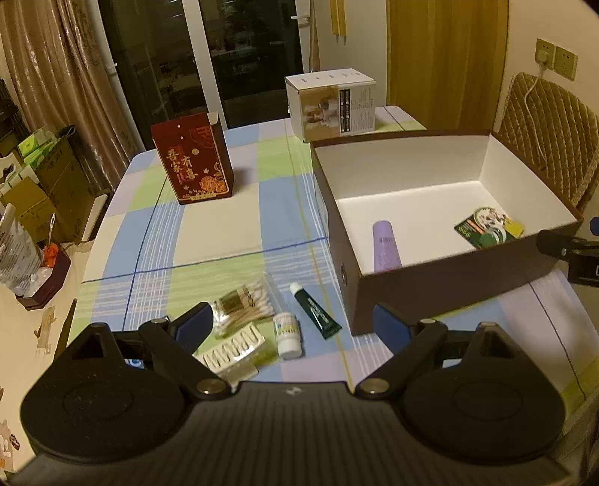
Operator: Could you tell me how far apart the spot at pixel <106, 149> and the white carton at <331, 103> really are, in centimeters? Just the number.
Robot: 142
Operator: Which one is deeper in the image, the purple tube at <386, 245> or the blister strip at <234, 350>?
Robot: purple tube
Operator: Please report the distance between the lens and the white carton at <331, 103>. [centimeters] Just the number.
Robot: 55
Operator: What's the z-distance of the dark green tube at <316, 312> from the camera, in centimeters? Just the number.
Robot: 32
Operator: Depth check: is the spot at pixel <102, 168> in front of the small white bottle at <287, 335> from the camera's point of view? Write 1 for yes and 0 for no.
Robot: 0
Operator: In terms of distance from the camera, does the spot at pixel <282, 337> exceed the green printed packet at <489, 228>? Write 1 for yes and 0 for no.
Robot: 0
